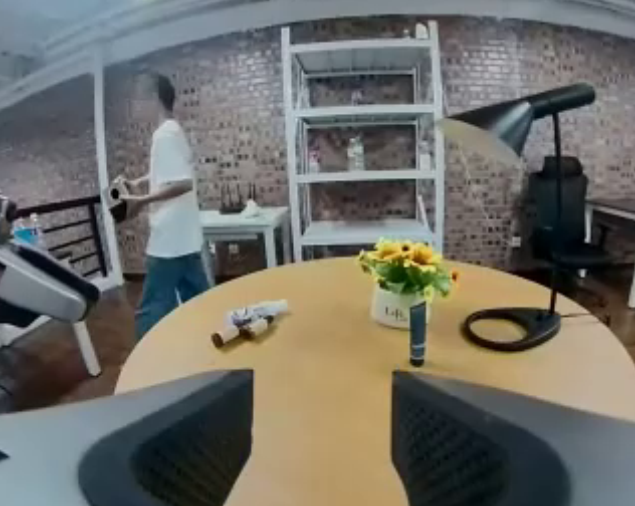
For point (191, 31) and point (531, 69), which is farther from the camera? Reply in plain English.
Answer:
Point (191, 31), it's more distant.
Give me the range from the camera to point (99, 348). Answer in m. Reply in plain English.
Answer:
1.91 m or so.
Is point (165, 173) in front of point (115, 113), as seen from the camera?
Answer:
yes
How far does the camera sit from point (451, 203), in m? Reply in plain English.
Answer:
Its depth is about 2.43 m.
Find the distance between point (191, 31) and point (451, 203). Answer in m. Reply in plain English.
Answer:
Looks like 2.92 m.
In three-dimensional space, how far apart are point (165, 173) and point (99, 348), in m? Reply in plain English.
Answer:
approx 1.48 m
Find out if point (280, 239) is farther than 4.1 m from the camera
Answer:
no
